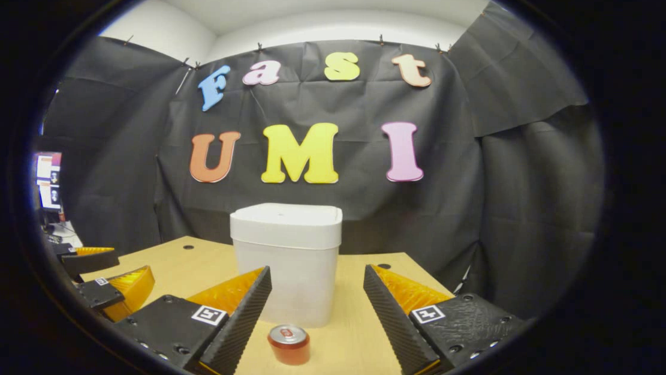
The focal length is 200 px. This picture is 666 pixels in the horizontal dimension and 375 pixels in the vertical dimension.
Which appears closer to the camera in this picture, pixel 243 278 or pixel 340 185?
pixel 243 278

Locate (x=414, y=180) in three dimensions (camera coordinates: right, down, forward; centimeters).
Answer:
(35.0, -3.4, 76.5)

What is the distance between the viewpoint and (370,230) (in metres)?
0.80

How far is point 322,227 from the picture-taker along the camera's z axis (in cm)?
28.8

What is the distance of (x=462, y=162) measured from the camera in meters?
0.74

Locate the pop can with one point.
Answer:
(289,343)

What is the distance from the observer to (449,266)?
0.74m

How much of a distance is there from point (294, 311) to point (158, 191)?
1.09 meters

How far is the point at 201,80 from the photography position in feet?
2.80

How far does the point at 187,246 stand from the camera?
65.8 cm

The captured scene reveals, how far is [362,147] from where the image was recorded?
0.81 metres

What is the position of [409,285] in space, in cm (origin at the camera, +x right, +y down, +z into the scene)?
(5.3, 7.5, 10.5)

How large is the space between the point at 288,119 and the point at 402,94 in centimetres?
57.8

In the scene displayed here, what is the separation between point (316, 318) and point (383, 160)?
0.69 metres

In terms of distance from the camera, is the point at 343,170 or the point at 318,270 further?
the point at 343,170

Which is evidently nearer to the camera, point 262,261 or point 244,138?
point 262,261

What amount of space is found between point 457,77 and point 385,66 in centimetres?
43.3

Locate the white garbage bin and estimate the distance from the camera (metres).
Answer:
[286, 263], 0.294 metres

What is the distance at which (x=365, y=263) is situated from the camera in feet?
2.33
